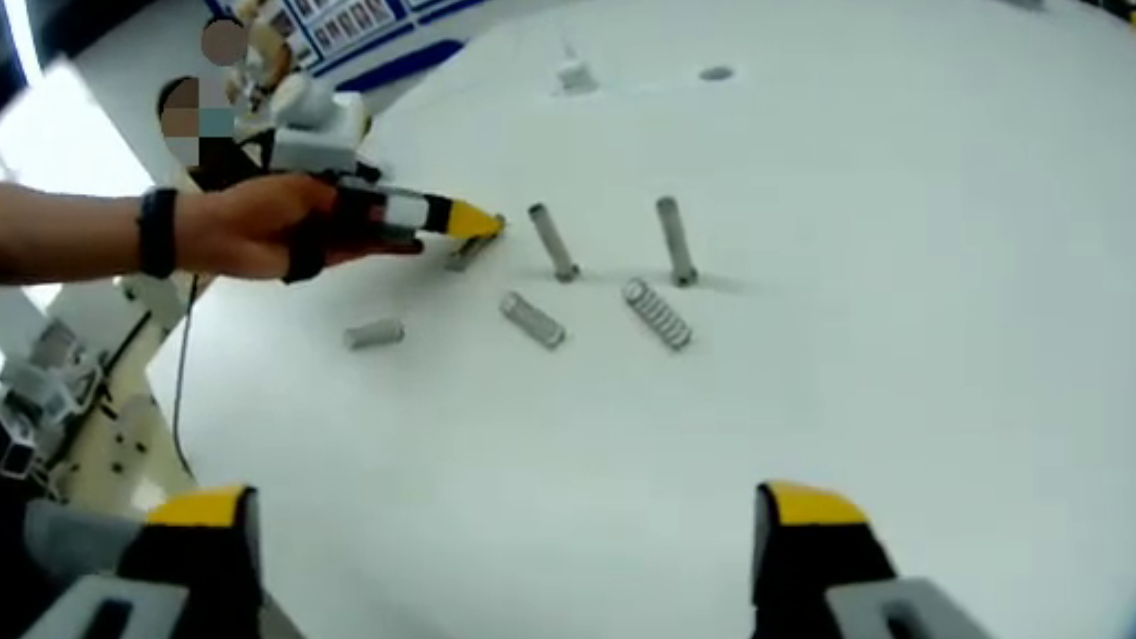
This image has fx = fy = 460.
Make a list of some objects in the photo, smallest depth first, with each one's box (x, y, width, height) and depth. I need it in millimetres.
- black wristband: [139, 188, 38, 91]; 235 mm
- metal spring: [623, 279, 69, 73]; 247 mm
- metal rod: [656, 197, 42, 90]; 255 mm
- metal spring: [499, 292, 67, 57]; 273 mm
- metal rod: [528, 203, 51, 80]; 303 mm
- black wristband: [283, 217, 44, 68]; 309 mm
- metal rod: [444, 217, 62, 55]; 369 mm
- small white plastic part: [557, 57, 42, 38]; 503 mm

